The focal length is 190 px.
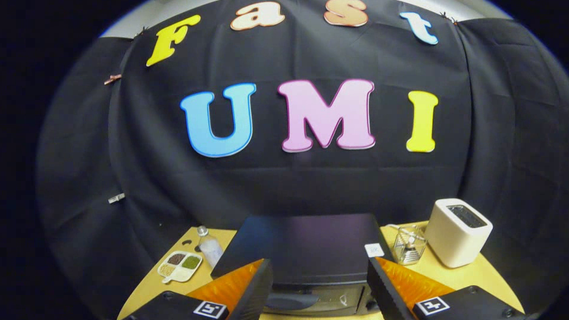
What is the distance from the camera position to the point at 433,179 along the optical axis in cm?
68.2

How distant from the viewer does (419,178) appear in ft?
2.248

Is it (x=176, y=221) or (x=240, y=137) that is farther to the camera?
(x=176, y=221)

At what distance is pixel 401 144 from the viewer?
2.210 feet

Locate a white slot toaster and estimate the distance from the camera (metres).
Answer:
[459, 232], 0.297 metres

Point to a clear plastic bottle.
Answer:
(209, 246)

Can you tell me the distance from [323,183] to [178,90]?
76.8cm

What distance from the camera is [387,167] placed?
2.274 ft

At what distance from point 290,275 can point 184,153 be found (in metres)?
0.716

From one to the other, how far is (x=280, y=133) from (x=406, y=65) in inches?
24.46

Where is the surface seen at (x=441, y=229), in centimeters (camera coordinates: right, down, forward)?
(43.0, 20.9, 37.4)

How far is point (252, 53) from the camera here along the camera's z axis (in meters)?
0.649

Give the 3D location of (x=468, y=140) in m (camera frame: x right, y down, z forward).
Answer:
(0.875, -0.157, 0.628)

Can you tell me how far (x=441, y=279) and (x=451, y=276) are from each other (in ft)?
0.116

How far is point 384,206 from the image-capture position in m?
0.724

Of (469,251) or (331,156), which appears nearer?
(469,251)

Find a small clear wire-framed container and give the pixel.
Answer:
(409, 245)

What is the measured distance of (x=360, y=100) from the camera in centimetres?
65.8

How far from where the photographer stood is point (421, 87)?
0.616 metres

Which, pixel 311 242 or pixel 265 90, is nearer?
pixel 311 242
